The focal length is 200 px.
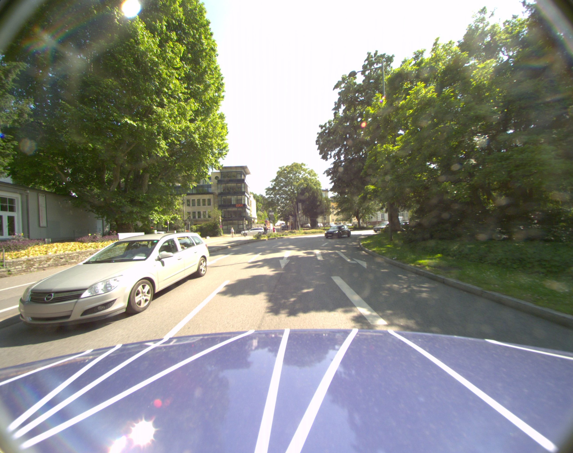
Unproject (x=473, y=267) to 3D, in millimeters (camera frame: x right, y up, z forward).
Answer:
(5635, -1159, 6092)

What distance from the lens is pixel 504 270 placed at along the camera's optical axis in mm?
5375

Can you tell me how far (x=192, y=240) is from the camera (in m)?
6.60

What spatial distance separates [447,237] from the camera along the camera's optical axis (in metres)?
9.08

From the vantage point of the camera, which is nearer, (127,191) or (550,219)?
(550,219)

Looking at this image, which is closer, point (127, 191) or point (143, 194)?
point (143, 194)

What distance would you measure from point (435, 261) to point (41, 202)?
3062 centimetres

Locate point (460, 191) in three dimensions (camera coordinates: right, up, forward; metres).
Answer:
(5.68, 1.22, 6.60)

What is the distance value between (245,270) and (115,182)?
77.7 ft

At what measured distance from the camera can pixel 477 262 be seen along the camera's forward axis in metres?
6.13

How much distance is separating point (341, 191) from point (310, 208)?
25.6 m

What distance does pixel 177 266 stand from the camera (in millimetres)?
5092

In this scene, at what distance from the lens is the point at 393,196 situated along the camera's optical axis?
963 cm

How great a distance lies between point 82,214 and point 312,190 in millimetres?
43271

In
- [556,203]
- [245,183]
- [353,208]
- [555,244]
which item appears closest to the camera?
[555,244]

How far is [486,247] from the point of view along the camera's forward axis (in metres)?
7.01

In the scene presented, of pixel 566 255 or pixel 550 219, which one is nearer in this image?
pixel 566 255

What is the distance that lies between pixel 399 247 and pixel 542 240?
486cm

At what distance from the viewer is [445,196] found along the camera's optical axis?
288 inches

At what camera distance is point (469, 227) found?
886 centimetres

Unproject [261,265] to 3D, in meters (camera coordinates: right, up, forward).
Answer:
(-1.14, -1.57, 8.72)

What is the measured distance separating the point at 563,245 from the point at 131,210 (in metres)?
30.3

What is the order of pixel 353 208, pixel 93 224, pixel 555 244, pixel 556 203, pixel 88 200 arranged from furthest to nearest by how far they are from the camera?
pixel 353 208 > pixel 93 224 > pixel 88 200 > pixel 556 203 > pixel 555 244
